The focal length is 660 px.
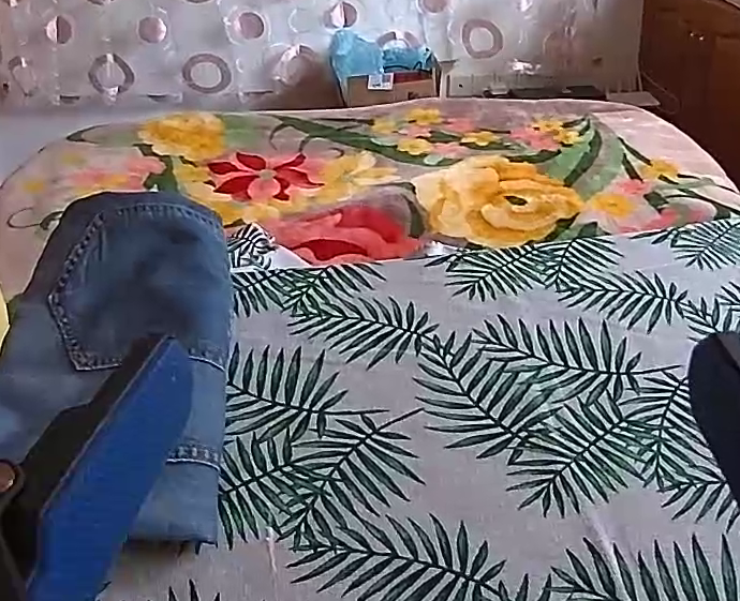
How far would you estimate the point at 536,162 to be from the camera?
4.099 ft

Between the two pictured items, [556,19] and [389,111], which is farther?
[556,19]

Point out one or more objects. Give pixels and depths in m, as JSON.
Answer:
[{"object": "floral blanket", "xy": [456, 186], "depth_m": 1.161}, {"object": "bed", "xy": [509, 519], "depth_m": 0.342}, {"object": "box", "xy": [386, 79], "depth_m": 1.934}]

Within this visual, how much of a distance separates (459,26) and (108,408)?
7.111 feet

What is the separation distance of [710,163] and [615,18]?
1054 mm

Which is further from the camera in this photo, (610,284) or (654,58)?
(654,58)

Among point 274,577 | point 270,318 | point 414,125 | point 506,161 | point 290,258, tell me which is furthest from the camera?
point 414,125

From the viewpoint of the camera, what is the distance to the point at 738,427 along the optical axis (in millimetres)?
94

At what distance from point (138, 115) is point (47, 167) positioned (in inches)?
38.48

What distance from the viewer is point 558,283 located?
19.98 inches

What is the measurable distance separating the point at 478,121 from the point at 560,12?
2.995 feet

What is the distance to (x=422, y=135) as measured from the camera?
1.361m

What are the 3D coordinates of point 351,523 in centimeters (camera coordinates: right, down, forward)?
(-1.2, 12.2, 34.6)

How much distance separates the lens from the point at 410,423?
0.403 m

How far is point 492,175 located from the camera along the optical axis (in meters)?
1.201

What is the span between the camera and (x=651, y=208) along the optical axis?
3.631 ft

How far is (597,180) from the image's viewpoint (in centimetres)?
119.7

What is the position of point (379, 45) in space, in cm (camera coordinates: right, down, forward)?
(2.1, -81.8, 202.4)
